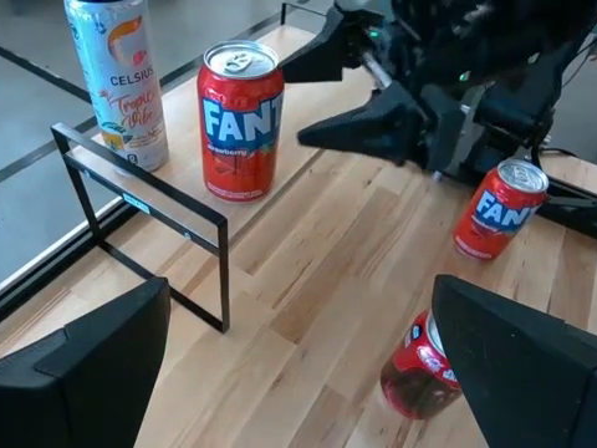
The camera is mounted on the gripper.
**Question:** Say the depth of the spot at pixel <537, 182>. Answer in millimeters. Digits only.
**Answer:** 471

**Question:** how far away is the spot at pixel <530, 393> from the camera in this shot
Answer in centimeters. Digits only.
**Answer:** 7.5

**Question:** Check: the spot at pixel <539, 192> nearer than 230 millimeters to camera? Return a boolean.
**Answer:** false

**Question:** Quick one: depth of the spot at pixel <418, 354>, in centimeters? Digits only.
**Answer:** 33.5

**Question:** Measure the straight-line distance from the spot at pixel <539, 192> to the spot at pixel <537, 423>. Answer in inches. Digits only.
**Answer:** 17.8

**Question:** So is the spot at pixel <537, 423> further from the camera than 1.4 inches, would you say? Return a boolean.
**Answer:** true

